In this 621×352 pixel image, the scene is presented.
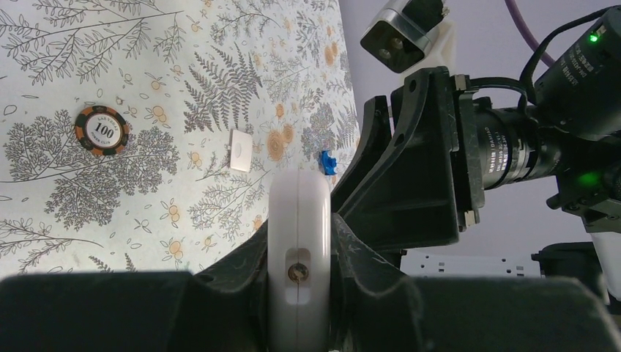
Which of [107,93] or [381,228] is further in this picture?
[107,93]

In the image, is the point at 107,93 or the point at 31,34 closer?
the point at 31,34

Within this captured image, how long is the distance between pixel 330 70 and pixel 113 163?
490 millimetres

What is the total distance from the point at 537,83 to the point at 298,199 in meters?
0.207

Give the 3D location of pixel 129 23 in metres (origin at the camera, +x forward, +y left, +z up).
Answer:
(0.274, 0.160, 0.136)

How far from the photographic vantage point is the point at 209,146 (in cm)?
35.3

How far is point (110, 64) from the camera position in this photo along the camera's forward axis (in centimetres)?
25.8

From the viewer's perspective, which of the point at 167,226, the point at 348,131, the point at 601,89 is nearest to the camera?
the point at 601,89

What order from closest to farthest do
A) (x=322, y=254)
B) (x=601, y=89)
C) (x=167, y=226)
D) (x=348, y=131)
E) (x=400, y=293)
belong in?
(x=400, y=293) → (x=322, y=254) → (x=601, y=89) → (x=167, y=226) → (x=348, y=131)

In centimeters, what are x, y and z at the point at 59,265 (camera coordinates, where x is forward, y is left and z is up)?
(22.4, 18.1, -6.2)

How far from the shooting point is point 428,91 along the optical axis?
7.18 inches

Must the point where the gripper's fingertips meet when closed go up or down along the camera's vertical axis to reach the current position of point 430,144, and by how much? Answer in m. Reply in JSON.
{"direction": "up", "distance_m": 0.039}

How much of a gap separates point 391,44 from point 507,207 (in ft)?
2.188

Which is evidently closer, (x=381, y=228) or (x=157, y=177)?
(x=381, y=228)

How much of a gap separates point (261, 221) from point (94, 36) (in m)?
0.272

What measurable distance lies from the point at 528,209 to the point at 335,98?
0.503 meters

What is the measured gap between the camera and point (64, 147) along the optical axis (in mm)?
228

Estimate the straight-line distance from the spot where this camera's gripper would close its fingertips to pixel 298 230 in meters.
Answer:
0.069

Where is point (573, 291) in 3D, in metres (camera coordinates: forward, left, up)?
(0.035, -0.029, -0.012)

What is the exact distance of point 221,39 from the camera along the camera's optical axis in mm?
374

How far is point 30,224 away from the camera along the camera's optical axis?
0.209 metres

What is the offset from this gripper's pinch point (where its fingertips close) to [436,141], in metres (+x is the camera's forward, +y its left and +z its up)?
(0.034, -0.074, 0.041)

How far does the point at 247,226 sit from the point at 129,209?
0.525 feet

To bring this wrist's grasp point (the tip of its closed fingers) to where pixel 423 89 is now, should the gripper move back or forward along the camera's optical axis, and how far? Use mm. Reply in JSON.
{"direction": "forward", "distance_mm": 29}

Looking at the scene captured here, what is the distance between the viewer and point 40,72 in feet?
0.710

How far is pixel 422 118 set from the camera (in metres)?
0.187

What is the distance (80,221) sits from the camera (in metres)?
0.236
